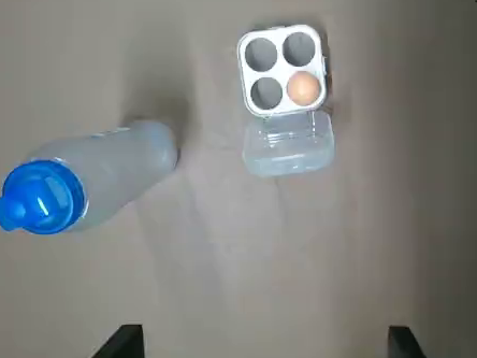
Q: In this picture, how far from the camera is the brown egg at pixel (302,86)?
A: The brown egg at pixel (302,86) sits 49.1 cm from the camera.
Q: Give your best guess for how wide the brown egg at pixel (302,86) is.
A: Measured across, the brown egg at pixel (302,86) comes to 3.9 cm.
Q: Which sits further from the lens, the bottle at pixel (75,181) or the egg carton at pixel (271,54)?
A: Between the egg carton at pixel (271,54) and the bottle at pixel (75,181), the greater distance from the camera belongs to the egg carton.
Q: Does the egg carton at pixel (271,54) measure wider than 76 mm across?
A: yes
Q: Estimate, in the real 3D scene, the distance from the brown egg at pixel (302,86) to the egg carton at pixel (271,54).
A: The vector from the brown egg at pixel (302,86) to the egg carton at pixel (271,54) has a length of 6.5 cm.
